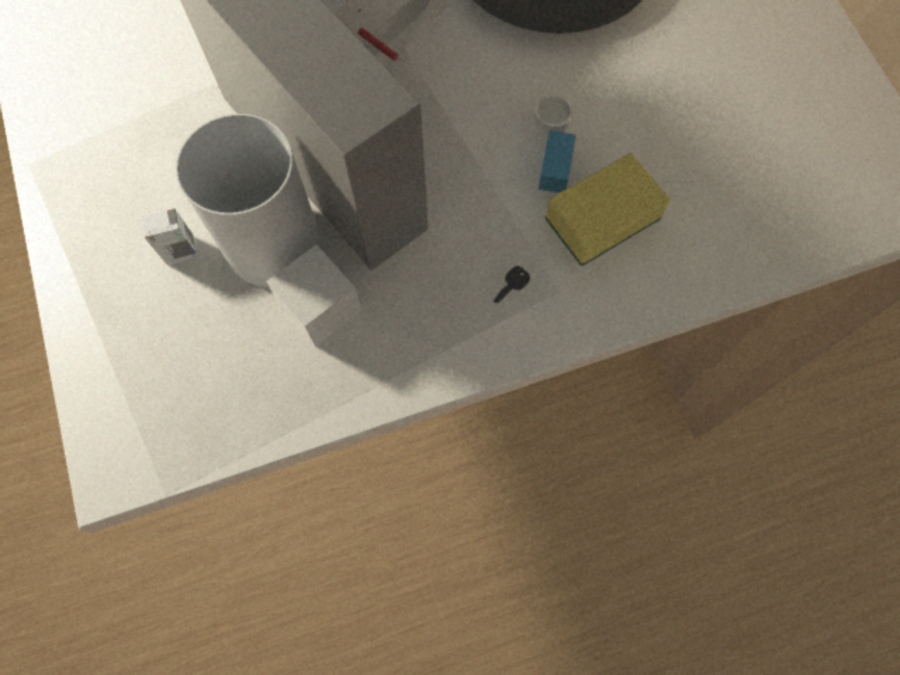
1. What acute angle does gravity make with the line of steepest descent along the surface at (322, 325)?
Roughly 0 deg.
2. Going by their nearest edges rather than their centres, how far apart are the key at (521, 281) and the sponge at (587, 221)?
Roughly 4.6 centimeters.
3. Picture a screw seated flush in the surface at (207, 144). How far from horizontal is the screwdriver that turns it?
Roughly 0 deg.
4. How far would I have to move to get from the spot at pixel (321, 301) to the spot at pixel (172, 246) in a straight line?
Roughly 15.7 centimeters.
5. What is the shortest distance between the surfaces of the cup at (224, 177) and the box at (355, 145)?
Roughly 0.9 centimeters.
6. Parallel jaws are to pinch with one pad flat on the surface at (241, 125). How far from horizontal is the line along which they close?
Roughly 0 deg.
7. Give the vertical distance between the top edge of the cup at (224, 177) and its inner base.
Roughly 13.2 centimeters.
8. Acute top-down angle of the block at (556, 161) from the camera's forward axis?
Roughly 12 deg.
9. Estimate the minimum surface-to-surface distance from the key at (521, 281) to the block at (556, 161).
Roughly 8.6 centimeters.
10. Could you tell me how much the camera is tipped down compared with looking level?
Roughly 71 deg.
